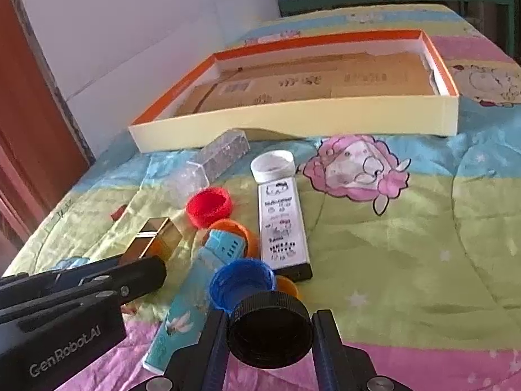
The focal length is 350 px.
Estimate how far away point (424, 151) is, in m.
0.230
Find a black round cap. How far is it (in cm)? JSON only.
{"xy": [268, 332], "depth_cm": 11.6}
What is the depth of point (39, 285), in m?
0.145
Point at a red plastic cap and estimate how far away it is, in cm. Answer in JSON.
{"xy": [212, 203], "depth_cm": 23.9}
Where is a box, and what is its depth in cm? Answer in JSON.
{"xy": [277, 78], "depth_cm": 37.7}
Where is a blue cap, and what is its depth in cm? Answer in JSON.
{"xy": [246, 276], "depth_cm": 16.1}
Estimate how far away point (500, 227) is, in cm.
16.7
